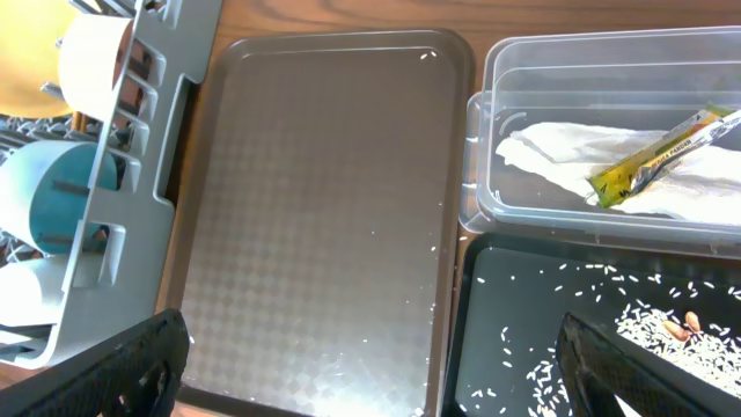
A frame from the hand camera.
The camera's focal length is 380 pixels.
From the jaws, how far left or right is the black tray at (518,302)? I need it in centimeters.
right 13.2
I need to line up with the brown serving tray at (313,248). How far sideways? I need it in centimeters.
left 5.7
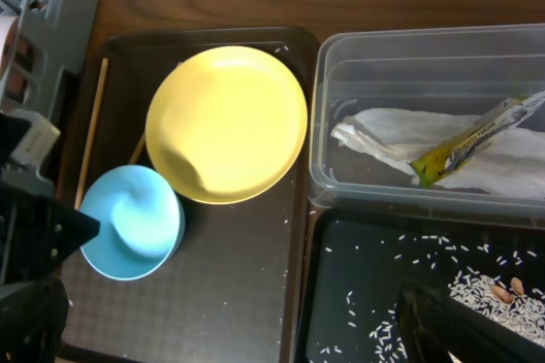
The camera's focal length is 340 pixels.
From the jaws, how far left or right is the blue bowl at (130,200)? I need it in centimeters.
left 11.7
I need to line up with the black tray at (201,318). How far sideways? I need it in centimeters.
left 2.9
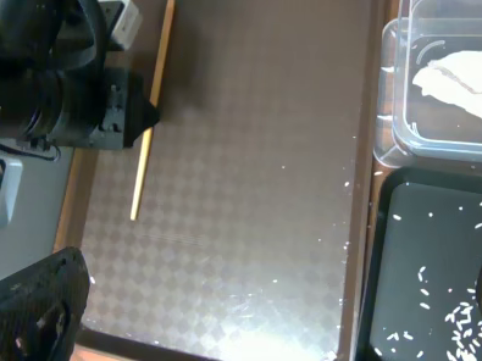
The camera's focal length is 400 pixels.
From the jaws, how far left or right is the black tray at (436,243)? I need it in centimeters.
right 13.2
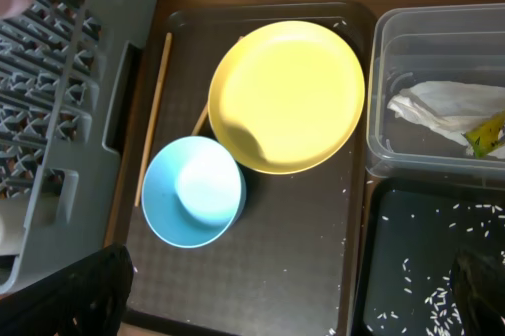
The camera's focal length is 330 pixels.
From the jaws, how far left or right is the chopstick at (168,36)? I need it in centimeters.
left 16.8
